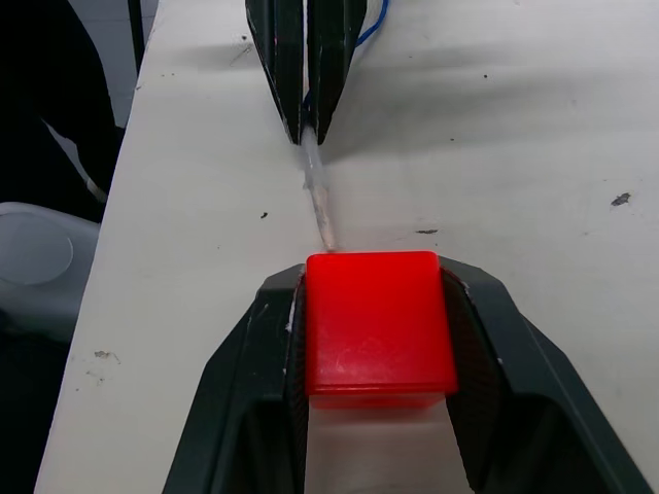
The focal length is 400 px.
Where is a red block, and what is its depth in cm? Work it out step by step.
Pixel: (378, 340)
Edges: (307, 329), (447, 329)
Apparent size = 447 - 307 = 140 px
Physical size ≈ 2.7 cm
Distance from the camera = focal length × physical size / apparent size = 400 × 2.7 / 140 = 7.7 cm
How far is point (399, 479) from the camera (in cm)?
8.8
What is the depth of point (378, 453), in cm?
9.1
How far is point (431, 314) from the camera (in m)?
0.08
